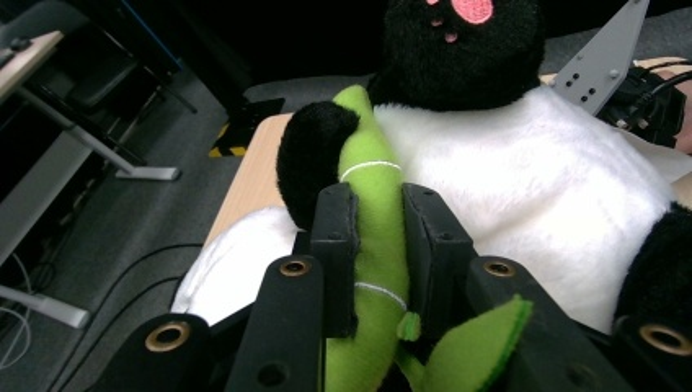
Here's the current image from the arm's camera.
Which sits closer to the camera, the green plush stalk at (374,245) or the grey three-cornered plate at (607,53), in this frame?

The green plush stalk is closest.

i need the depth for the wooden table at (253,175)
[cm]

Depth: 57.3 cm.

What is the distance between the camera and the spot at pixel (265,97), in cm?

Its depth is about 175.6 cm.

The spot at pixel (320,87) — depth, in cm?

It's about 163.2 cm away.

